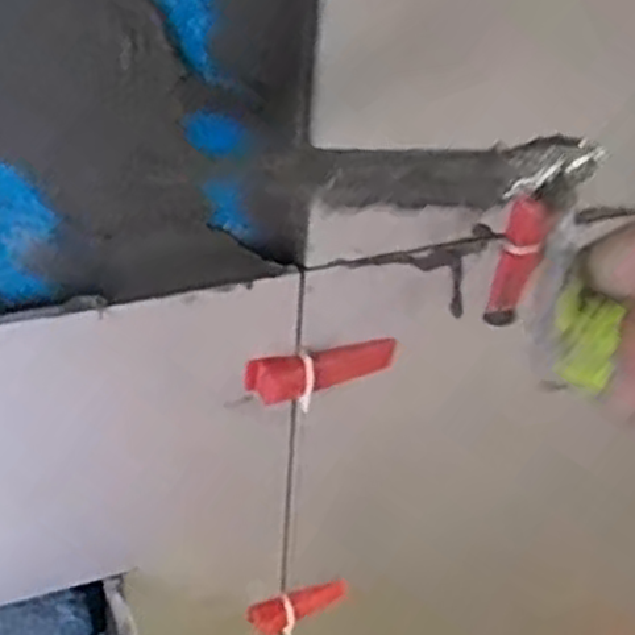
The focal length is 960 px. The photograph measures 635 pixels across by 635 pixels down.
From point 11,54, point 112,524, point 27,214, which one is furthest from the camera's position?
point 112,524

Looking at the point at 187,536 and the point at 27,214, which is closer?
the point at 27,214

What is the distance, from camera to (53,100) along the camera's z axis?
15.96 inches

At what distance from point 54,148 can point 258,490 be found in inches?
9.58

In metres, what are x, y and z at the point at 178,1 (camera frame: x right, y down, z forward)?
(-0.057, -0.129, 0.402)

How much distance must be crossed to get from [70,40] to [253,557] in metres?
0.343

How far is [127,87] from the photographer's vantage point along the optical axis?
412 mm

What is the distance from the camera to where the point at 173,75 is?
0.415 metres

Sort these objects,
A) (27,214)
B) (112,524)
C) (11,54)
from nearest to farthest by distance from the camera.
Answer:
(11,54), (27,214), (112,524)

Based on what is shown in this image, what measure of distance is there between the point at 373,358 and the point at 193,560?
17.7 centimetres

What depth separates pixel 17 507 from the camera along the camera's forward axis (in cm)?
51.2

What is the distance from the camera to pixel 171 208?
450 millimetres

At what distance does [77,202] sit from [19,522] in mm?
191

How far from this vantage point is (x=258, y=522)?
0.587 meters

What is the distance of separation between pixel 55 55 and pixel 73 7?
0.068 feet

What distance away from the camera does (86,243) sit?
0.446 meters

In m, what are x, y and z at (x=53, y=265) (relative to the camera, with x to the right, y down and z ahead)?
(-0.123, -0.024, 0.448)

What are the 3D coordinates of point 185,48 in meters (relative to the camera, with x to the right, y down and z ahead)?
(-0.056, -0.114, 0.414)

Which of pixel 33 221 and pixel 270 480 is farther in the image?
pixel 270 480

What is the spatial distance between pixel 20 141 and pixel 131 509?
0.229 meters

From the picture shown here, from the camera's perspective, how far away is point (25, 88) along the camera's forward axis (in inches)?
15.72

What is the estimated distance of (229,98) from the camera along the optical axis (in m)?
0.435

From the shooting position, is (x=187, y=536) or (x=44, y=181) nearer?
(x=44, y=181)
